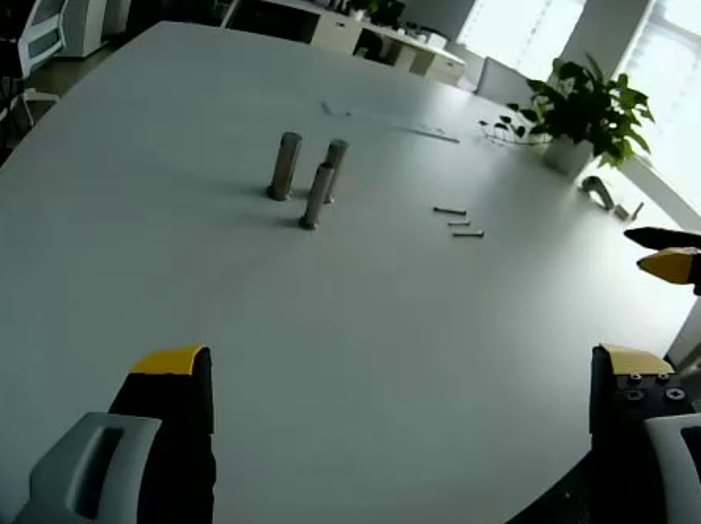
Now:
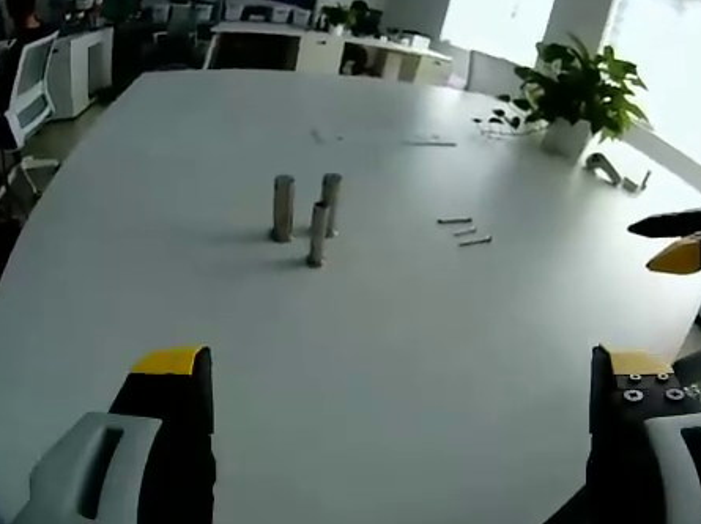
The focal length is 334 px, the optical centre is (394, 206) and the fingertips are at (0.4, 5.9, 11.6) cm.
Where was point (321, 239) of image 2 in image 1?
[319, 203]
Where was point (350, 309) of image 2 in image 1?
[339, 276]
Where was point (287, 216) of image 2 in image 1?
[287, 175]
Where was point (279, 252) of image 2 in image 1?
[274, 210]
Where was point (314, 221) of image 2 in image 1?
[315, 182]
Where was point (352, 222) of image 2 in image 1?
[349, 194]
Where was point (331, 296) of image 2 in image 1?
[322, 262]
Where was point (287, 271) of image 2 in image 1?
[280, 230]
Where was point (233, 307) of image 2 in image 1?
[223, 260]
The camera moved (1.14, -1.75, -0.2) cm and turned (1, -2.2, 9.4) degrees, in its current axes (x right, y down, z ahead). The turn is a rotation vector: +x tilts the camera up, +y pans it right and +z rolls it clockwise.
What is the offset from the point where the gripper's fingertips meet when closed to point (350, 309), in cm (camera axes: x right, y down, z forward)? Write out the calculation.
In image 1: (339, 276)
Lens distortion: too large to triangulate
Estimated depth ≈ 26.8 cm
Right of the camera ≈ -3.6 cm
Down from the camera ≈ 8.6 cm
Offset = (right, down, depth) - fingertips = (-3.6, 8.6, 26.8) - (0.4, 5.9, 11.6) = (-4.0, 2.7, 15.2) cm
Between the fingers? no
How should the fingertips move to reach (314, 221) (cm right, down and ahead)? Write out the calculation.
In image 1: (315, 182)
Lens distortion: small
With the camera's turn undone = (315, 182) rotated by (-1, 2.2, -9.4) degrees = (326, 200)
Parallax in y = 200 - 221 = -21 px
Pixels from centre = 200 - 206 = -6 px
Depth = (focal length × move down - pixels from centre × move ahead) / parallax = (334 × (-1.75) - (-6) × (-0.2)) / (-21) = (-584.5 - 1.2) / (-21) = -585.7 / (-21) = 27.9 cm
Right of the camera = (x - centre x) × depth / focal length = (314 - 394) × 27.9 / 334 = -6.7 cm
Down from the camera = (y - centre y) × depth / focal length = (221 - 206) × 27.9 / 334 = 1.3 cm
Offset = (right, down, depth) - fingertips = (-6.7, 1.3, 27.9) - (0.4, 5.9, 11.6) = (-7.1, -4.6, 16.3) cm
Between the fingers? no
